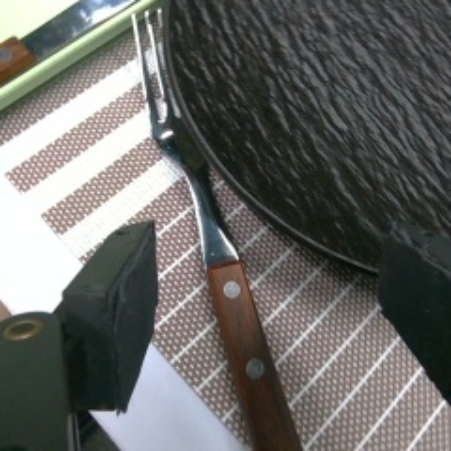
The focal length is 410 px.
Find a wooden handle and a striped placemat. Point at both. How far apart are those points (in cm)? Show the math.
Wooden handle: at (258, 388), depth ≈ 13.0 cm
Striped placemat: at (72, 151), depth ≈ 16.0 cm
Difference in the image plane ≈ 10.8 cm
Depth difference = 16.0 - 13.0 = 3.0 cm
Distance = sqrt(difference in the image plane^2 + depth difference^2) = sqrt(10.8^2 + 3.0^2) = 11.2 cm
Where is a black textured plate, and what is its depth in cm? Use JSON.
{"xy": [427, 113], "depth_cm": 17.3}
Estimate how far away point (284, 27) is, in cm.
17.6
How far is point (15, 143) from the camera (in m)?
0.158
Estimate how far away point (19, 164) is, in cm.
15.6
